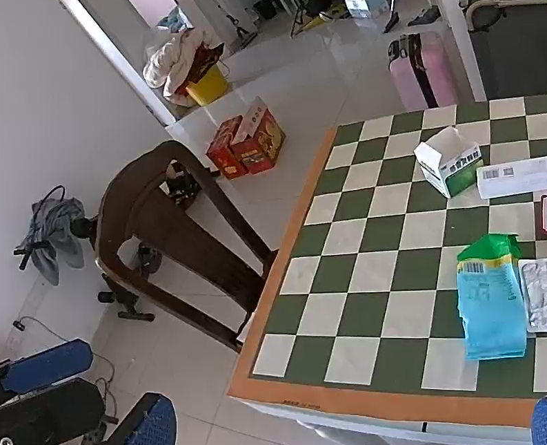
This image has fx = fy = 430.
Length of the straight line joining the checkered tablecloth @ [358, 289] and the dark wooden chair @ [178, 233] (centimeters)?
They're about 61.3 centimeters apart.

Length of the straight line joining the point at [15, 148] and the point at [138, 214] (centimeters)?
They're about 160.9 centimeters apart.

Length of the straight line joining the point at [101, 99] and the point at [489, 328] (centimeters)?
They're about 274.6 centimeters apart.

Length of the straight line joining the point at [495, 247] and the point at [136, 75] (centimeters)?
They're about 403.0 centimeters apart.

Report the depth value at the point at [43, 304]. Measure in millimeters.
I'd estimate 2154 millimeters.

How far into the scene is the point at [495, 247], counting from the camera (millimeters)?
Close to 530 millimeters.

